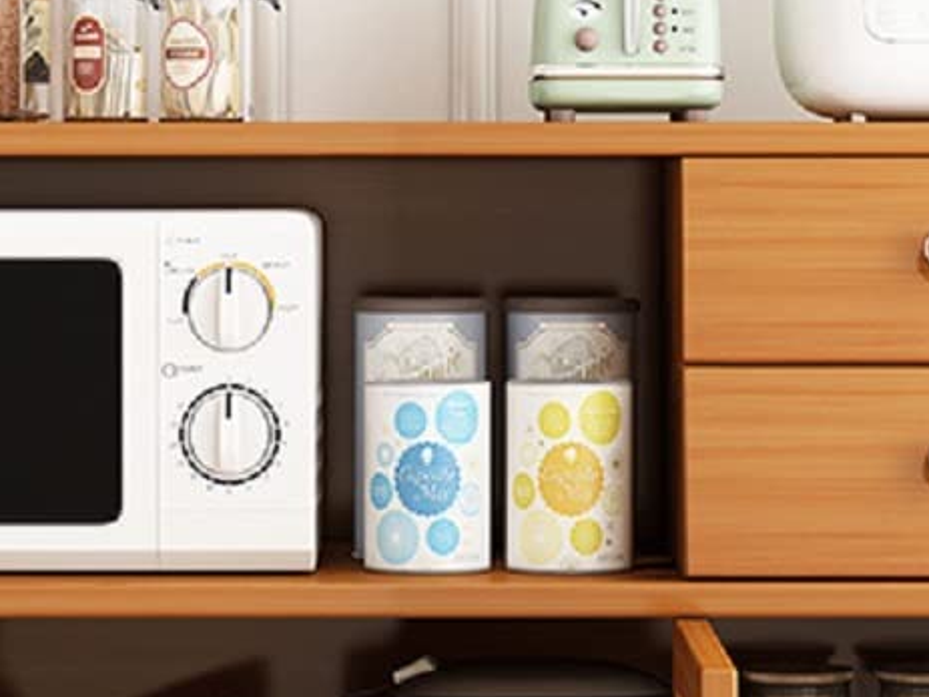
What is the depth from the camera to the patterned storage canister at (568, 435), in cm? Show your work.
Edge pixels: (569, 295), (568, 575)
Real span across the line of sight ~ 21.9 cm
Apparent span = sqrt((569 - 568)**2 + (575 - 295)**2) = 280 px
Focal length ~ 3310 px
Distance from the camera = focal length * real span / apparent span = 3310 * 21.9 / 280 = 258.9 cm
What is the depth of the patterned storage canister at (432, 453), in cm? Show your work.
Edge pixels: (425, 297), (425, 575)
Real span across the line of sight ~ 21.8 cm
Apparent span = 575 - 297 = 278 px
Distance from the camera = focal length * real span / apparent span = 3310 * 21.8 / 278 = 259.6 cm
